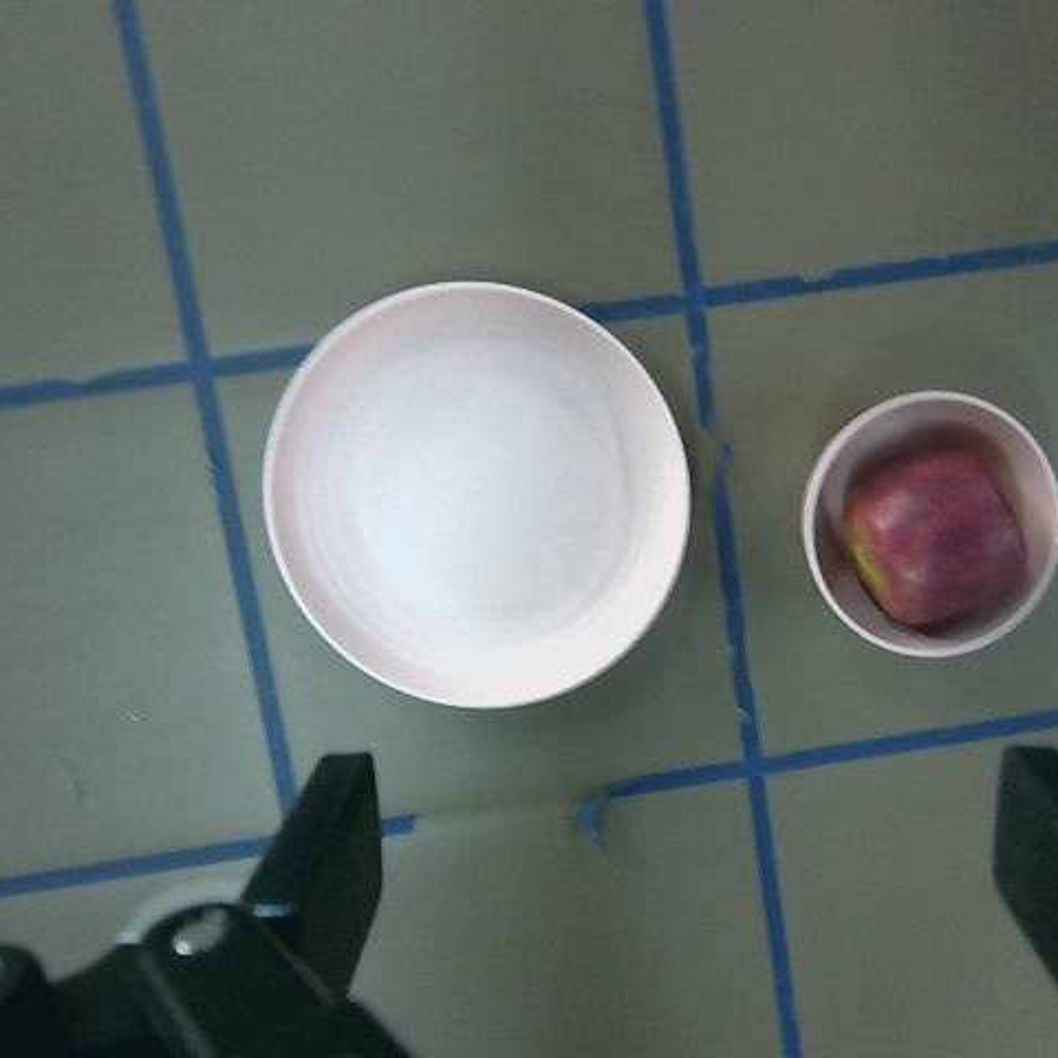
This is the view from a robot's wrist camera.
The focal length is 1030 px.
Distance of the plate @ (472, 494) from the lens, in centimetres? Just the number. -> 49.9
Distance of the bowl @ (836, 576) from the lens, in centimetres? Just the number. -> 48.5
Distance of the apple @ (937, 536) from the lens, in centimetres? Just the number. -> 45.1
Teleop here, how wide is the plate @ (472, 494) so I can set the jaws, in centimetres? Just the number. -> 19.7
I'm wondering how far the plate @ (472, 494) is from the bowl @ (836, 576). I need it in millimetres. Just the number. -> 178
